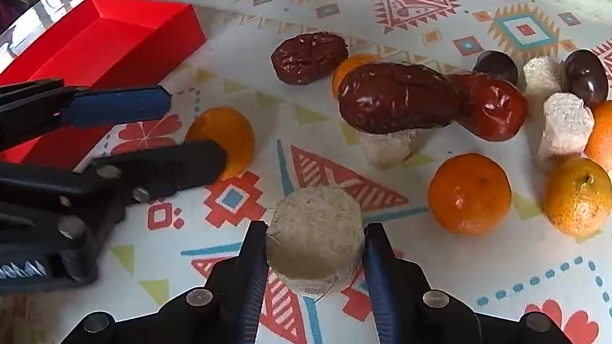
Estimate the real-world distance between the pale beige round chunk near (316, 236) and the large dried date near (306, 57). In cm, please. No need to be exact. 12 centimetres
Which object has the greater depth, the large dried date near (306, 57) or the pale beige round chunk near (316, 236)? The large dried date
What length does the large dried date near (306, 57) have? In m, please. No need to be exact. 0.04 metres
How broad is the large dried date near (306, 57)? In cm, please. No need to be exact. 3 centimetres
